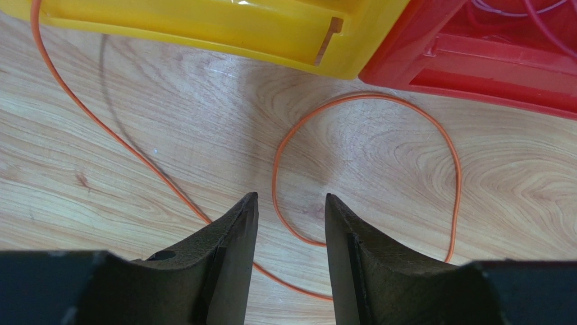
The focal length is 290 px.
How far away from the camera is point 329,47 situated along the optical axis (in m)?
0.090

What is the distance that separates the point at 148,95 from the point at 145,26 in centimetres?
4.9

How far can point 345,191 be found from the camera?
0.164 meters

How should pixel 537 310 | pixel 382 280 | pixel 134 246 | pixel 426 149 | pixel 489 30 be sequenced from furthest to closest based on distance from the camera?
pixel 134 246 → pixel 426 149 → pixel 489 30 → pixel 382 280 → pixel 537 310

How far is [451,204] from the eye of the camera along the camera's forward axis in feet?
0.556

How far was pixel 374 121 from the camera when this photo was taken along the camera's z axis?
0.480ft

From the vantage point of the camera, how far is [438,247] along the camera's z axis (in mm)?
184

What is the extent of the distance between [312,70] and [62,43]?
0.370 ft

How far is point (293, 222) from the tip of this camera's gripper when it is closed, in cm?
2.8

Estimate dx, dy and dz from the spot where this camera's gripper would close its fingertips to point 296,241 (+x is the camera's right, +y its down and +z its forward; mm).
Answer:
(3, 28, 30)

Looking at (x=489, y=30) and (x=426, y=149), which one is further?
(x=426, y=149)

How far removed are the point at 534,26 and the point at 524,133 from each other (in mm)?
54

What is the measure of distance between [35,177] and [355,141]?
17.3cm

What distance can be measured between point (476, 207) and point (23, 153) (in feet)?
0.823

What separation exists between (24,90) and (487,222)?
0.844 feet

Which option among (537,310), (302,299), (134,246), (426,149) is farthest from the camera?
(302,299)

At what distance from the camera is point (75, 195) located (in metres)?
0.162

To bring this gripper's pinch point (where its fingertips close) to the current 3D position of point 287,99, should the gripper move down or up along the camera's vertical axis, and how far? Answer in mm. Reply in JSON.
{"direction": "up", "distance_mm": 51}

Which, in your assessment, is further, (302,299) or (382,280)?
(302,299)

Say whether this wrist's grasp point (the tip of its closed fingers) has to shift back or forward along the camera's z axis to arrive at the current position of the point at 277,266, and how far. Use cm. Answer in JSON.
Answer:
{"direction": "forward", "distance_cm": 3.9}

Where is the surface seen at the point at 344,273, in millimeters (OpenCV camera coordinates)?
(16, 33, 90)

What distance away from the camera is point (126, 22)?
95mm

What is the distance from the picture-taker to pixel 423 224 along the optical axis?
0.576 ft

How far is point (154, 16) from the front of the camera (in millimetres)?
91

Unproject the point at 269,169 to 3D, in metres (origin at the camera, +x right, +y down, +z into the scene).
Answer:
(-0.012, 0.002, 0.157)

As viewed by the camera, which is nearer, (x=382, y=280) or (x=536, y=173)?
(x=382, y=280)

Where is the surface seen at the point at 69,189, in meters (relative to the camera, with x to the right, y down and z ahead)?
(-0.124, 0.013, 0.160)
